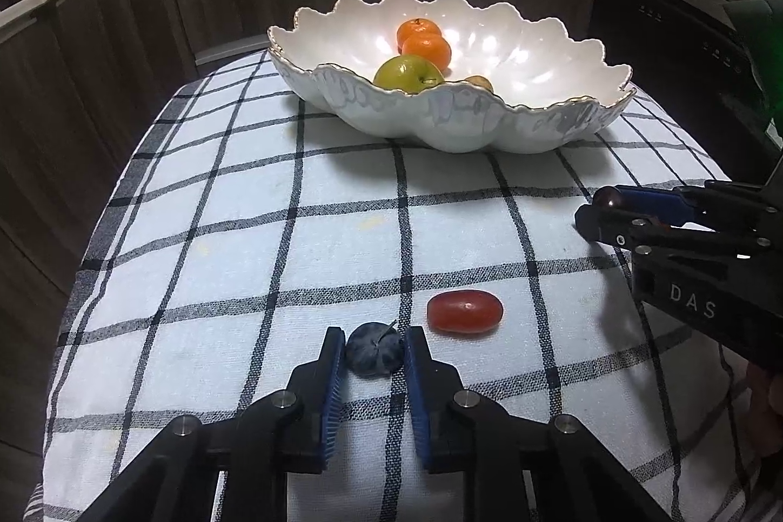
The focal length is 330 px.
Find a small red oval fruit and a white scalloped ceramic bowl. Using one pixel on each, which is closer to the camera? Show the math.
Small red oval fruit: at (457, 310), depth: about 12.2 cm
White scalloped ceramic bowl: at (556, 88), depth: about 23.6 cm
Depths: 12.2 < 23.6
Closer: small red oval fruit
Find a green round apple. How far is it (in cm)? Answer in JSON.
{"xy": [412, 73], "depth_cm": 17.8}
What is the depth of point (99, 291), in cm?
14.5
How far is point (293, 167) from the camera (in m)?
0.20
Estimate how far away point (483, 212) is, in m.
0.17
